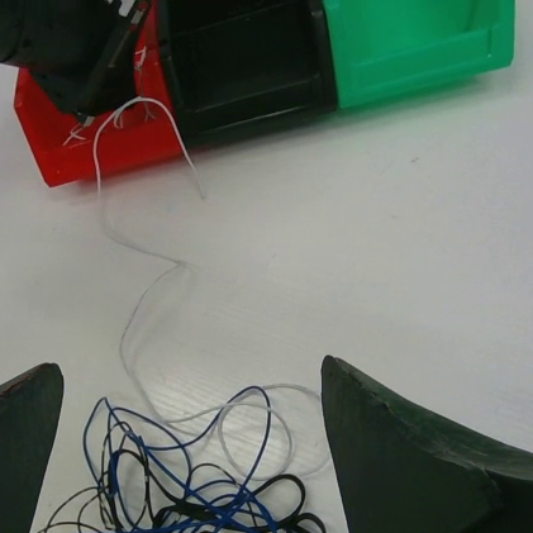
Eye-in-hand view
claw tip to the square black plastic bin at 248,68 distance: 37.6 cm.
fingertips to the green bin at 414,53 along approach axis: 27.8 cm.
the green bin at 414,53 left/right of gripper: Right.
